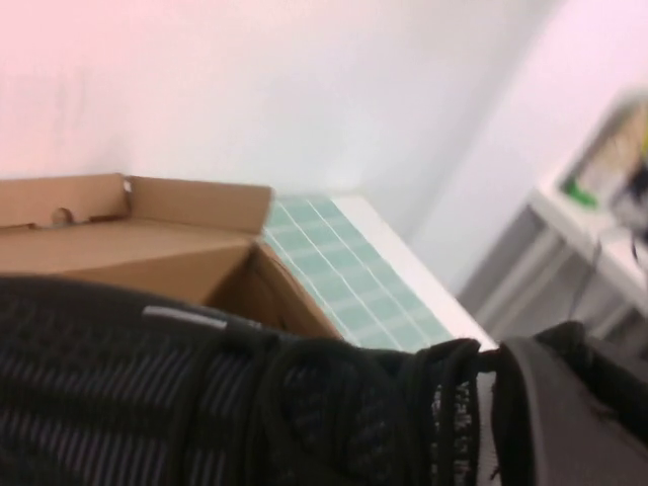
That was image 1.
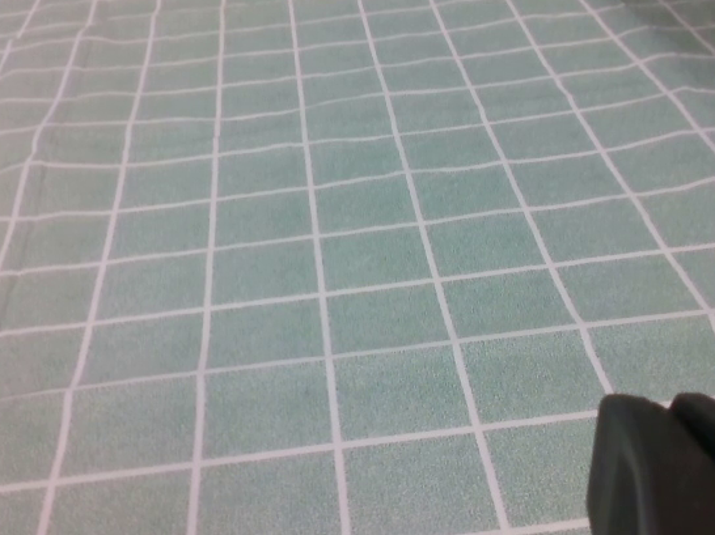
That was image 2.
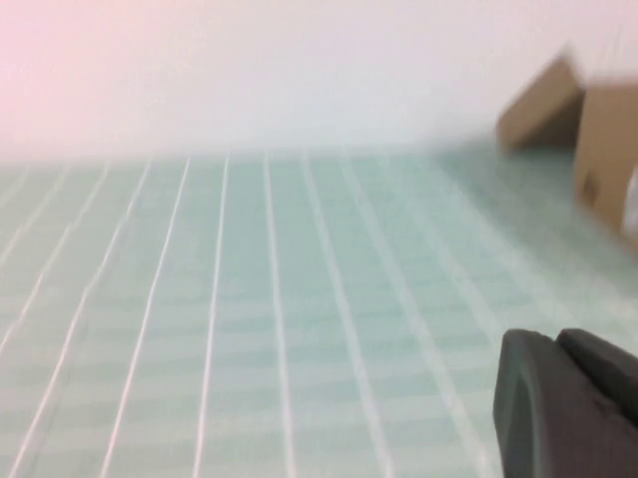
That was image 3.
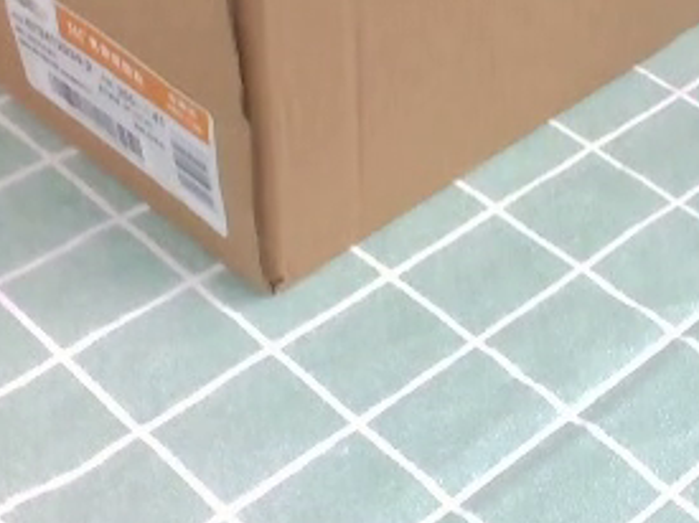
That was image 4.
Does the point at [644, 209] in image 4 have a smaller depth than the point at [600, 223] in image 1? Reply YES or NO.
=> YES
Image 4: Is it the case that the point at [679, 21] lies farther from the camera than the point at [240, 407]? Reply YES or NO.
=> YES
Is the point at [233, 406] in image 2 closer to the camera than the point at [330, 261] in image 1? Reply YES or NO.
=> YES
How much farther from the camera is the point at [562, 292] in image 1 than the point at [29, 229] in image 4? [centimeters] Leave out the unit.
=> 62.0
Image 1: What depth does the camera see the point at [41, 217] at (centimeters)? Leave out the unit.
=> 46.9
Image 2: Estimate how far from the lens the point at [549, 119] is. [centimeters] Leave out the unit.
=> 39.2
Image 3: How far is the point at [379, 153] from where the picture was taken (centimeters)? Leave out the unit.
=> 60.4
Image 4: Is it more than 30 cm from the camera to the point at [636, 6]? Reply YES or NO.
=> YES
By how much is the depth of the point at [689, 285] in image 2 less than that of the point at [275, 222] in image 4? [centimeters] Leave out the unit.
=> 14.1
